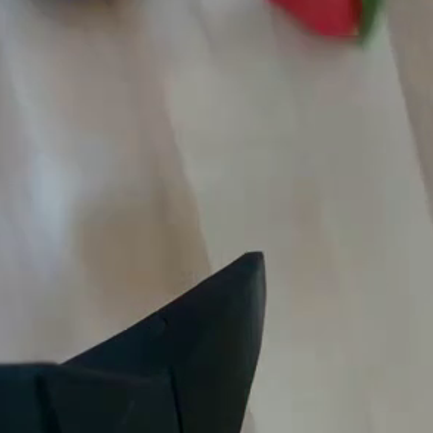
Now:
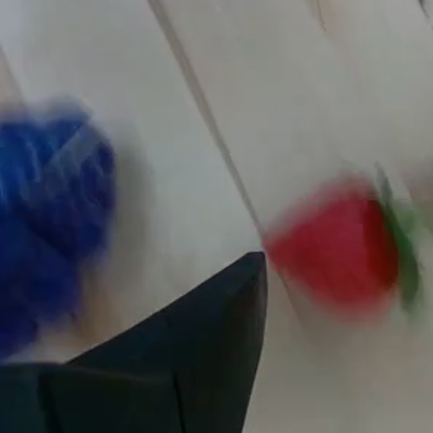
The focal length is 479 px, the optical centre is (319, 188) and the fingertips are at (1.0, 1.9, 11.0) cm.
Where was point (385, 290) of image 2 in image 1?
[348, 29]
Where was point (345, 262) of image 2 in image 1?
[323, 9]
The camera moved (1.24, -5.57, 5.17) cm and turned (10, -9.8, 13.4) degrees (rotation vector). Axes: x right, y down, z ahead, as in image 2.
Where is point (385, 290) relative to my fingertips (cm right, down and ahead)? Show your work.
In image 1: (348, 29)
Lens distortion: small
Without the rotation = (348, 29) rotated by (-10, 9.8, -13.4) degrees = (401, 103)
Shift in y = 103 - 290 = -187 px
Pixels from centre = 103 - 188 = -85 px
Depth = (focal length × move down - pixels from centre × move ahead) / shift = (479 × (-5.57) - (-85) × 5.17) / (-187) = (-2668.03 - (-439.45)) / (-187) = -2228.58 / (-187) = 11.9 cm
Right of the camera = (x - centre x) × depth / focal length = (385 - 319) × 11.9 / 479 = 1.6 cm
Down from the camera = (y - centre y) × depth / focal length = (290 - 188) × 11.9 / 479 = 2.5 cm
Offset = (right, down, depth) - fingertips = (1.6, 2.5, 11.9) - (1.0, 1.9, 11.0) = (0.6, 0.6, 0.9) cm
If I closed now, would that point be between the fingertips? maybe
